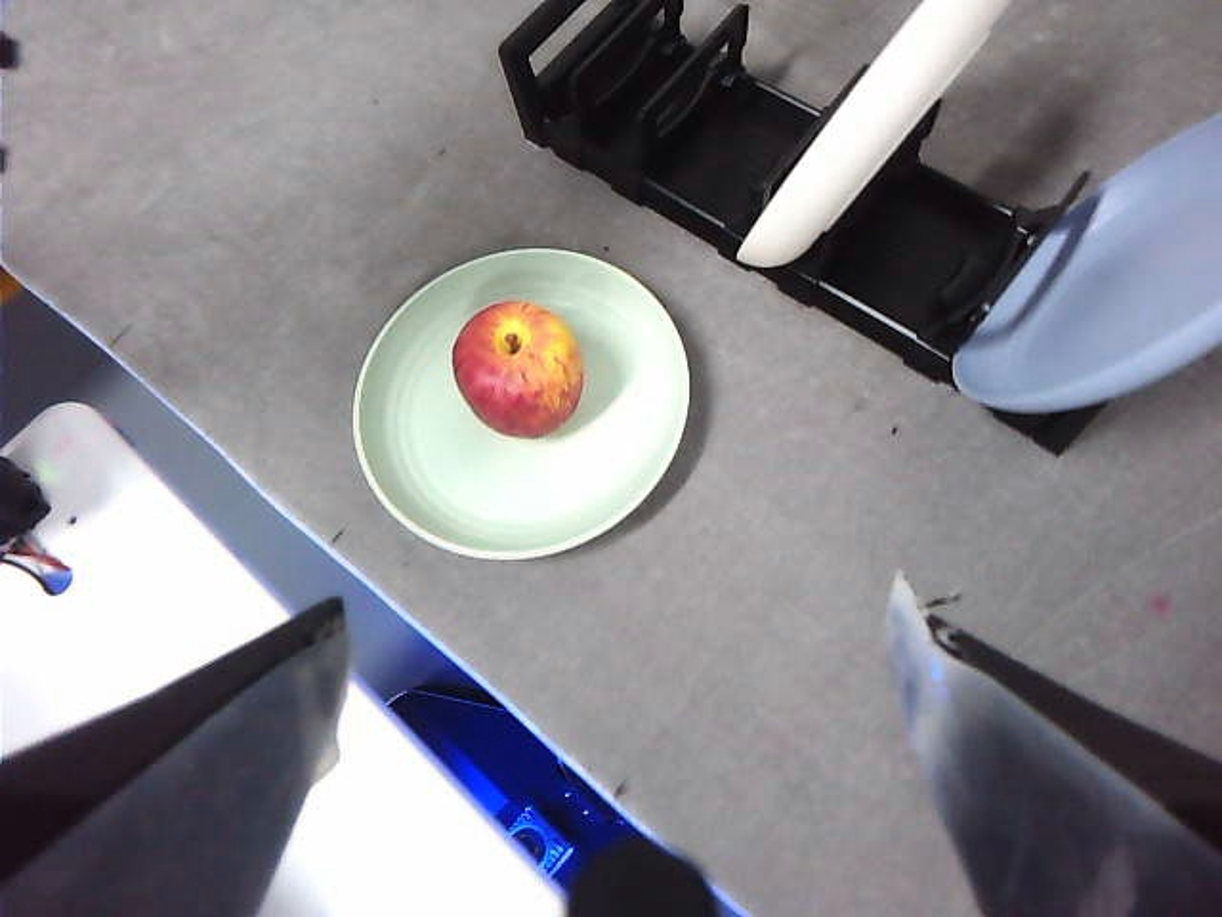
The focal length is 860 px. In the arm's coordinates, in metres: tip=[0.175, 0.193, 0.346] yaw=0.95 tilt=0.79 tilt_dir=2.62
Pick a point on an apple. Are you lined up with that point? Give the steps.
Apple: at (520, 371)
Where the gripper would land if it went straight down: (677, 775)
Offset right in the picture ≈ -0.081 m
Offset up in the picture ≈ 0.195 m
Picture right, in the arm's axes = (cos(yaw), sin(yaw)) = (cos(0.95), sin(0.95)) = (0.582, 0.813)
Picture up, in the arm's axes = (-sin(yaw), cos(yaw)) = (-0.813, 0.582)
Move = offset right × picture right + offset up × picture up = -0.081 × (0.582, 0.813) + 0.195 × (-0.813, 0.582) = (-0.206, 0.048) m
Goal = tip + move = (0.175, 0.193) + (-0.206, 0.048) = (-0.031, 0.241) m
Length of the move = √((-0.206)² + 0.048²) = 0.212 m
Lined up (within 0.02 m)? 0.212 ≥ 0.02, so no
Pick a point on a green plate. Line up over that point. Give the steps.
Green plate: at (482, 491)
Where the gripper would land if it went straight down: (677, 775)
Offset right in the picture ≈ -0.114 m
Offset up in the picture ≈ 0.154 m
Picture right, in the arm's axes = (cos(yaw), sin(yaw)) = (cos(0.95), sin(0.95)) = (0.582, 0.813)
Picture up, in the arm's axes = (-sin(yaw), cos(yaw)) = (-0.813, 0.582)
Move = offset right × picture right + offset up × picture up = -0.114 × (0.582, 0.813) + 0.154 × (-0.813, 0.582) = (-0.192, -0.003) m
Goal = tip + move = (0.175, 0.193) + (-0.192, -0.003) = (-0.017, 0.190) m
Length of the move = √((-0.192)² + (-0.003)²) = 0.192 m
Lined up before the move (within 0.02 m)? 0.192 ≥ 0.02, so no
